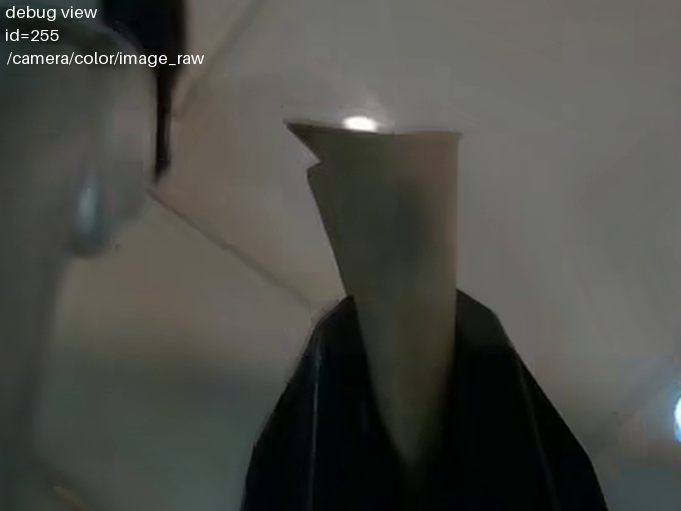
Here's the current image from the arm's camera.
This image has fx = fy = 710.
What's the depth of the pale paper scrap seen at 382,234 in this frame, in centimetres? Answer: 7.9
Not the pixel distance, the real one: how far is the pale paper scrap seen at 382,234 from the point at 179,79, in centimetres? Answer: 57.8
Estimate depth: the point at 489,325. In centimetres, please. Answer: 8.2
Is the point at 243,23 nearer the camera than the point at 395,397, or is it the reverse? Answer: point at 395,397
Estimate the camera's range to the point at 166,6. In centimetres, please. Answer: 58.8
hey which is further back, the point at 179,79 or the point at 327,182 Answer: point at 179,79
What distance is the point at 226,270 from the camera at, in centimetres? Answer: 69.9
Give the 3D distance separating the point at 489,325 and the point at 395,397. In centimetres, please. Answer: 1.5
